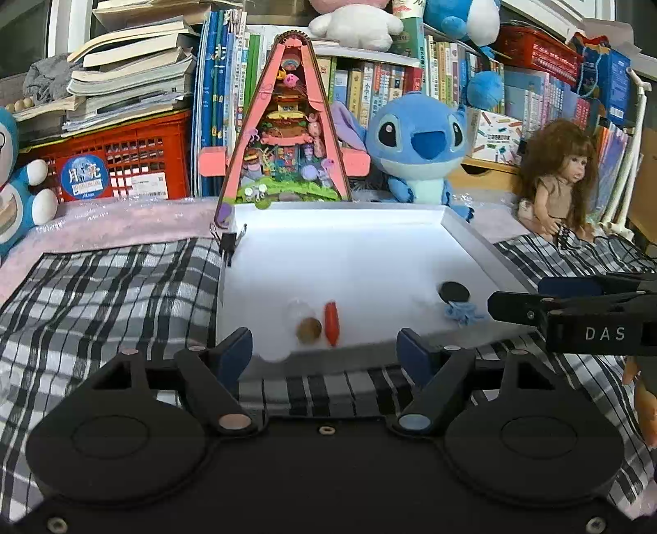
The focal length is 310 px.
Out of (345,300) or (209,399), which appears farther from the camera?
(345,300)

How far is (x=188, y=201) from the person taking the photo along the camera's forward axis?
0.418 meters

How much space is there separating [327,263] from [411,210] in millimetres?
161

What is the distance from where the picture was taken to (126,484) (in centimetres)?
3.4

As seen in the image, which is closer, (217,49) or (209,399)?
(209,399)

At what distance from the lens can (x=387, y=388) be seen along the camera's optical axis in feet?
0.676

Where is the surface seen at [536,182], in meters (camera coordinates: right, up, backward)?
(0.403, 0.145, -0.476)

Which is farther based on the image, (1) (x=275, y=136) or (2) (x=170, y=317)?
(1) (x=275, y=136)

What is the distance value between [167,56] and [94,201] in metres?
0.253

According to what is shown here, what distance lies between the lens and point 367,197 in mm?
474

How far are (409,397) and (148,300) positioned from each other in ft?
0.756

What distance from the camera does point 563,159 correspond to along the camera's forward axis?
0.408 metres

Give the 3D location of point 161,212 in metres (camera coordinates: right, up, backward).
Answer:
(-0.232, 0.064, -0.385)

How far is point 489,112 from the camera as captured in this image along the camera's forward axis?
0.464 metres

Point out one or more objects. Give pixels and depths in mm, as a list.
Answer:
- Stitch plush [419, 143]: 359 mm
- black binder clip [228, 243]: 285 mm
- light blue hair clip [463, 312]: 267 mm
- doll [563, 180]: 439 mm
- black disc [454, 293]: 294 mm
- red crate [123, 160]: 379 mm

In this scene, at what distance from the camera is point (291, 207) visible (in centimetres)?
37.7

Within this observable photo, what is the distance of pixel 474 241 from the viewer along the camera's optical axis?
0.364m

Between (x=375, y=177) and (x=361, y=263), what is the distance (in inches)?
7.39
